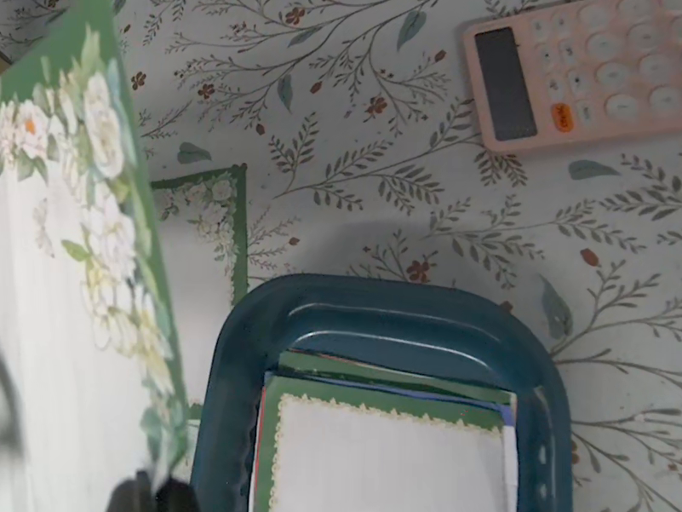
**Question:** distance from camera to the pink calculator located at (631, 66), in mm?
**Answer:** 380 mm

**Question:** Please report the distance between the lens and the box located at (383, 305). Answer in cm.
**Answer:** 33.4 cm

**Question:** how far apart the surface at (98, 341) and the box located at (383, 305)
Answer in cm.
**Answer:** 24.1 cm

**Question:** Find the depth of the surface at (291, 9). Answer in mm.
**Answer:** 464 mm

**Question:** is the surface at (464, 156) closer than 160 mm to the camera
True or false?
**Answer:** false

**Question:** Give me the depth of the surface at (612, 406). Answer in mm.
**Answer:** 349 mm

